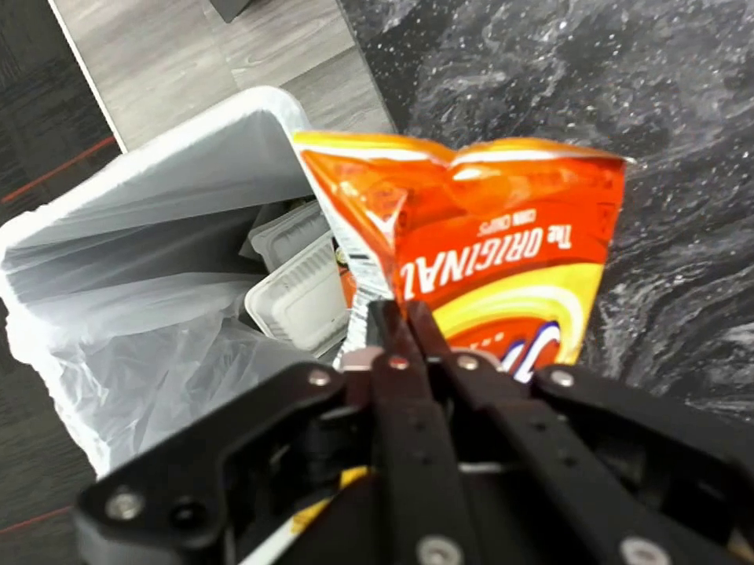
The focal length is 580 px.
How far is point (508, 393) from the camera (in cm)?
11.6
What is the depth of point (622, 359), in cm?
32.4
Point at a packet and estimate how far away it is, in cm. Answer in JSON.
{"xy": [473, 228], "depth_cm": 17.0}
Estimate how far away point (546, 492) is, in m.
0.083
